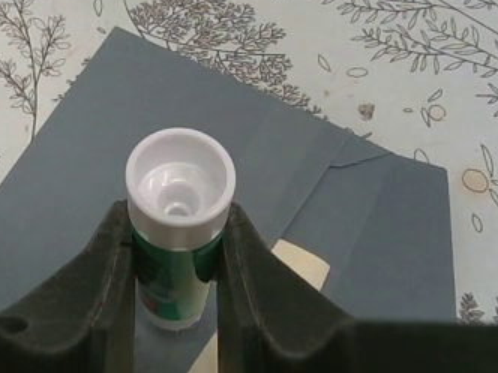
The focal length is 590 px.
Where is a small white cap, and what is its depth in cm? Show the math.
Location: (180, 173)
Edges: (180, 129), (180, 249)
Size in the image = 249 - 129 = 120 px
Physical size ≈ 2.2 cm
Depth = focal length · physical size / size in the image = 590 · 2.2 / 120 = 10.8 cm
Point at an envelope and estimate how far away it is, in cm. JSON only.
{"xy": [368, 208], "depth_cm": 18.9}
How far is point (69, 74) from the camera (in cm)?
21.5
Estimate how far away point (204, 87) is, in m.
0.210
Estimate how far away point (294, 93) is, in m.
0.208
